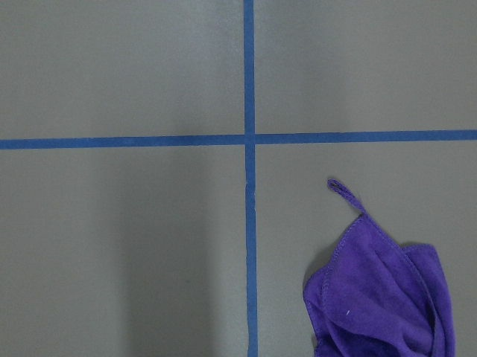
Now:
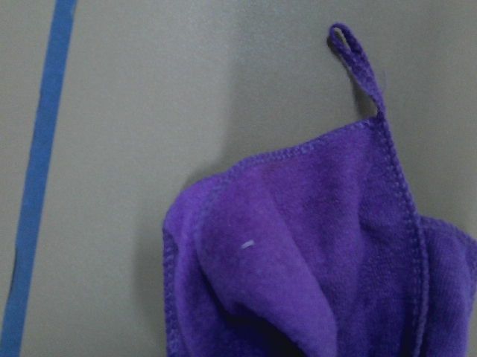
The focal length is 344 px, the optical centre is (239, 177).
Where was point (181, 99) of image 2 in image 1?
[302, 233]
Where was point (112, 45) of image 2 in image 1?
[262, 213]
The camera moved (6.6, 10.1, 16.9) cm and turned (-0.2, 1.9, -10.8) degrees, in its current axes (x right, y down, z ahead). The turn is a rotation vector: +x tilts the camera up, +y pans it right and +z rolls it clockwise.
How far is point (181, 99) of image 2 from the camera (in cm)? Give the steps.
Match in image 1: (302, 233)
Lens distortion: small
With the camera's turn undone = (302, 233) rotated by (0.2, -1.9, 10.8) degrees = (279, 241)
Shift in y = 241 - 99 = 142 px
Pixels from centre = 241 - 177 = 64 px
Depth = (focal length * move down - pixels from centre * move ahead) / shift = (344 * 10.1 - 64 * 16.9) / 142 = (3474.4 - 1081.6) / 142 = 2392.8 / 142 = 16.9 cm
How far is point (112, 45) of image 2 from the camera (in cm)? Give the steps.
Match in image 1: (262, 213)
Lens distortion: small
With the camera's turn undone = (262, 213) rotated by (0.2, -1.9, 10.8) degrees = (244, 214)
Shift in y = 214 - 45 = 169 px
Pixels from centre = 214 - 177 = 37 px
Depth = (focal length * move down - pixels from centre * move ahead) / shift = (344 * 10.1 - 37 * 16.9) / 169 = (3474.4 - 625.3) / 169 = 2849.1 / 169 = 16.9 cm
